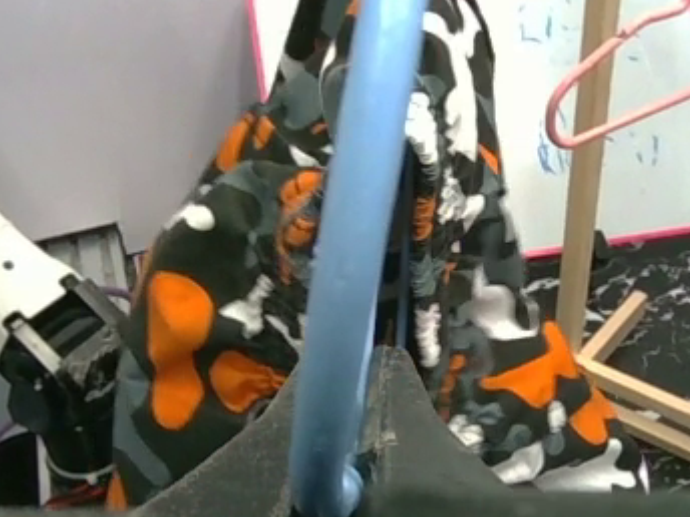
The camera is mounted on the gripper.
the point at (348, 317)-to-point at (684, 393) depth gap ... 0.59 metres.
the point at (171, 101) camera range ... 0.86 metres.
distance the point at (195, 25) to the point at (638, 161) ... 0.43 metres.
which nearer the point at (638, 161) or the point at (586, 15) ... The point at (586, 15).
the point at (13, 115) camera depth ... 0.83 metres.
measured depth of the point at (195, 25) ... 0.83 metres.
